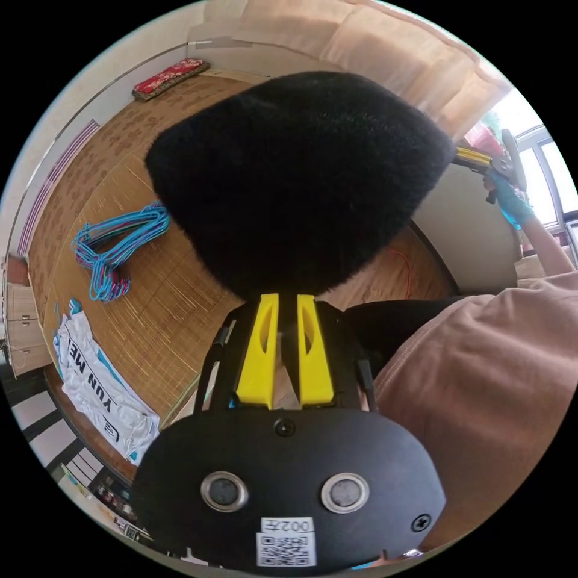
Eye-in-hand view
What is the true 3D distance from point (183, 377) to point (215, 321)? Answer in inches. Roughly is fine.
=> Around 9 inches.
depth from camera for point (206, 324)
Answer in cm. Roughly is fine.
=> It's 47 centimetres away.
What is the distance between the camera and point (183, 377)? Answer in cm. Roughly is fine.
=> Close to 44 centimetres.
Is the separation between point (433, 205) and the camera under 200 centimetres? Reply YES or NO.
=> YES.
